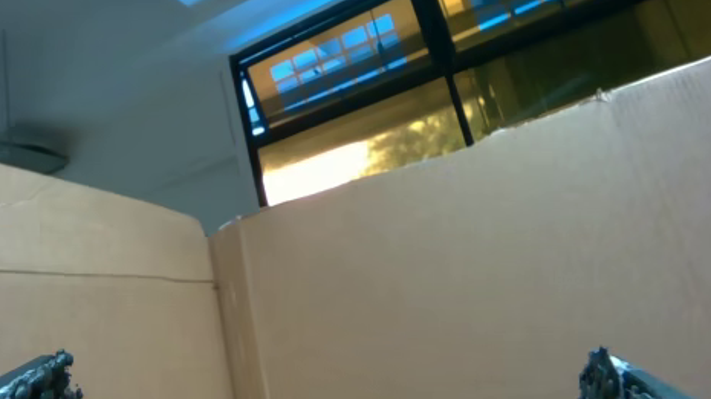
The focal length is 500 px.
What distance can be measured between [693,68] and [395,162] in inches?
79.22

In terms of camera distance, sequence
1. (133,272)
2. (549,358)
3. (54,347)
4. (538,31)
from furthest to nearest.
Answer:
(538,31), (133,272), (549,358), (54,347)

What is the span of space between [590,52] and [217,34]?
1979 mm

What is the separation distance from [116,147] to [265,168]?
1.140 meters

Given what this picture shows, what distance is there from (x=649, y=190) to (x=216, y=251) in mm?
763

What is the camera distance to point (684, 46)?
7.481 feet

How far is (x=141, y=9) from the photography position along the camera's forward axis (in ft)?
9.440

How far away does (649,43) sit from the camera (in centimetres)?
233.6

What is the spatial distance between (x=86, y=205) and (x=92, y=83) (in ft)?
9.284

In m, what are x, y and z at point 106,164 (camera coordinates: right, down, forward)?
(-1.740, -0.246, 3.321)

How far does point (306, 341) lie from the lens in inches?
35.33

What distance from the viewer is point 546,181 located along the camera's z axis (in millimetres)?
784

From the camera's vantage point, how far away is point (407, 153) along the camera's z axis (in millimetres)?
2706

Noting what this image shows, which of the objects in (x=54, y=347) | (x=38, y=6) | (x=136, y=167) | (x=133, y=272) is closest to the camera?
(x=54, y=347)

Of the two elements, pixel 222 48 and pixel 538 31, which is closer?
pixel 538 31

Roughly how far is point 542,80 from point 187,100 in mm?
2079

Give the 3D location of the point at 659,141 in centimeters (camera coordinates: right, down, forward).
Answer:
(42.5, -8.1, 73.5)

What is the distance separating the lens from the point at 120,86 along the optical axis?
3.133 metres

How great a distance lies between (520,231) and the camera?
0.788m

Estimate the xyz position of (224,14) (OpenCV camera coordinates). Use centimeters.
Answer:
(-73.0, -102.3, 270.1)

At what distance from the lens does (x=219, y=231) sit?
1.016m

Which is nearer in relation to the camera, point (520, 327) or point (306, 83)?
point (520, 327)

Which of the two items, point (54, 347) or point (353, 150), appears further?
point (353, 150)
